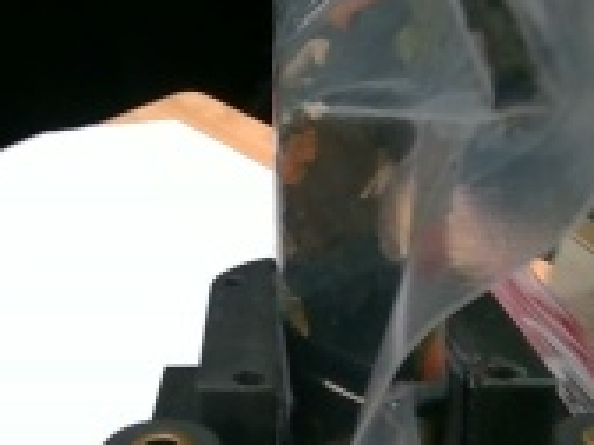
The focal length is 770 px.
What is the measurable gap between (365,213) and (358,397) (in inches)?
0.81

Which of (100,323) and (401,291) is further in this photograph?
(100,323)

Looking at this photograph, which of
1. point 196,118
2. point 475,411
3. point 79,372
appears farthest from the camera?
point 196,118

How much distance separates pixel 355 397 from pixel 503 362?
1.6cm

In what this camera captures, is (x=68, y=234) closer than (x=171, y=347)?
No

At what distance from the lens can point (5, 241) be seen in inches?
23.27

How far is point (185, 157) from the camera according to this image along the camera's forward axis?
696mm

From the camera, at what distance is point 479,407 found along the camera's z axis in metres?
0.078

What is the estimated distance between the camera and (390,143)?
80mm

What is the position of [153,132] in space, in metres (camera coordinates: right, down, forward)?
(-0.137, -0.085, 0.737)

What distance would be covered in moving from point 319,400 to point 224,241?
501 millimetres

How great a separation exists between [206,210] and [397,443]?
0.547m

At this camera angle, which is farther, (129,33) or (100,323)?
(129,33)

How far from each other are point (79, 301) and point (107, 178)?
168 millimetres

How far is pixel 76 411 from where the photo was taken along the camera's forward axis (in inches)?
17.43

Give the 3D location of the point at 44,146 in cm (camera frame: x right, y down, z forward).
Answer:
(-23.8, -7.1, 72.1)

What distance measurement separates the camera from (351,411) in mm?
85

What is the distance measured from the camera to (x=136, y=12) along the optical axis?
143.8 centimetres

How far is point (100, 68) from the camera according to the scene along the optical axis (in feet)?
4.631

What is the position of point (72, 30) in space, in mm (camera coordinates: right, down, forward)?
(-389, -333, 1341)

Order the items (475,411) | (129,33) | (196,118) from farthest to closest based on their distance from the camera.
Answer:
(129,33)
(196,118)
(475,411)

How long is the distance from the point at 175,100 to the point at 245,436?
766 millimetres

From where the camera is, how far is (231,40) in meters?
1.655
